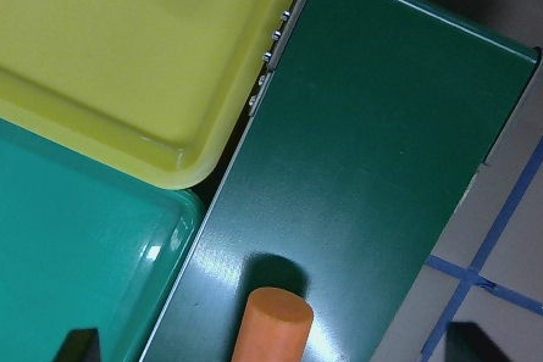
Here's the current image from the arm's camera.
How far must the end effector move forward until its tips are level with the cylinder at (277, 317), in centimeters?
Estimated 21.2 cm.
Exercise: find the lateral displacement from the fingertips to the cylinder at (277, 317). Measure in centimeters.
Around 2.1 cm right.
